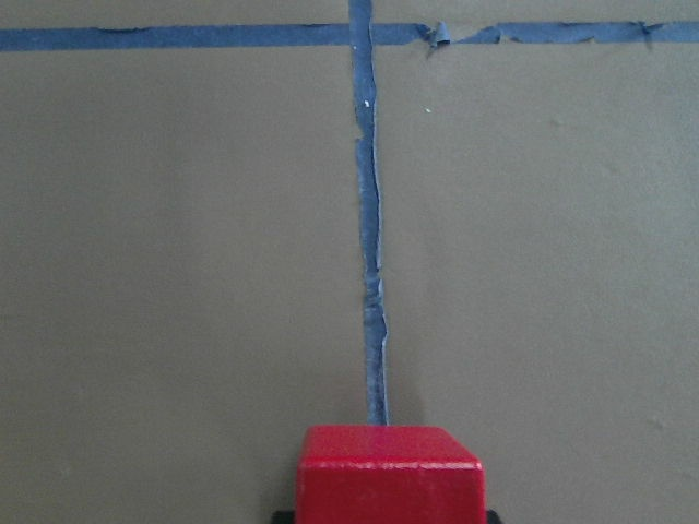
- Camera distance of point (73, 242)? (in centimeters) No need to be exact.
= 20
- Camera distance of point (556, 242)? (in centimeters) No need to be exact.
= 21
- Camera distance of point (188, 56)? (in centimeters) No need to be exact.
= 21
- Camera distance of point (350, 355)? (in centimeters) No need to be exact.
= 20
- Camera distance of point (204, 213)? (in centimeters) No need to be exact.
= 20
